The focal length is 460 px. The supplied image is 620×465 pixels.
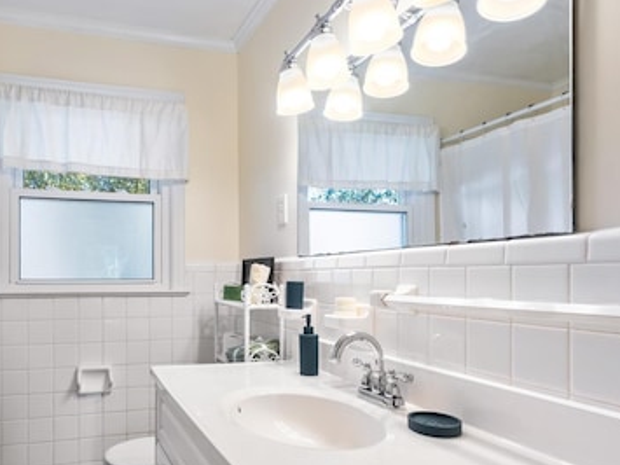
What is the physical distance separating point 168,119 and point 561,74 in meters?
1.72

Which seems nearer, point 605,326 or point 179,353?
point 605,326

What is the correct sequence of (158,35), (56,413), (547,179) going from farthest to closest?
(158,35) → (56,413) → (547,179)

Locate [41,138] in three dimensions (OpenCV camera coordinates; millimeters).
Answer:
(-1228, -432, 1923)

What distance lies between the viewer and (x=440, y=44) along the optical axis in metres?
1.19

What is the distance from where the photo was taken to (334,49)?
4.81ft

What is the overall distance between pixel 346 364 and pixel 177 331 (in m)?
1.12

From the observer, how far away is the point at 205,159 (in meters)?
2.35

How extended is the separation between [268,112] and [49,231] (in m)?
1.17

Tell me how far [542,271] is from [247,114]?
5.52 ft

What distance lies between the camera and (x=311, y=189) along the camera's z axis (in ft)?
5.60

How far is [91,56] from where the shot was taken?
2.11 metres

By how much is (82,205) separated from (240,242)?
813 millimetres

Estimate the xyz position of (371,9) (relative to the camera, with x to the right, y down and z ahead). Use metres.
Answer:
(0.13, -0.55, 1.25)

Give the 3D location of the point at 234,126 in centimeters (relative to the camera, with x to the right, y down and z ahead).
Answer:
(-42, -55, 244)

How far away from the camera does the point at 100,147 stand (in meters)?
2.05

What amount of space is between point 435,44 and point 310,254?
789mm

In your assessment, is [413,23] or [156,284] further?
[156,284]

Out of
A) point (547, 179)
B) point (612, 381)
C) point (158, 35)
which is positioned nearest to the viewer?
point (612, 381)

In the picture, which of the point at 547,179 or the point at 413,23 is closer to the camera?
the point at 547,179

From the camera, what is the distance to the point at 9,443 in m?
1.79

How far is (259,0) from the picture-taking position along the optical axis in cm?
209

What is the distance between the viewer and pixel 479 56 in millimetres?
1143
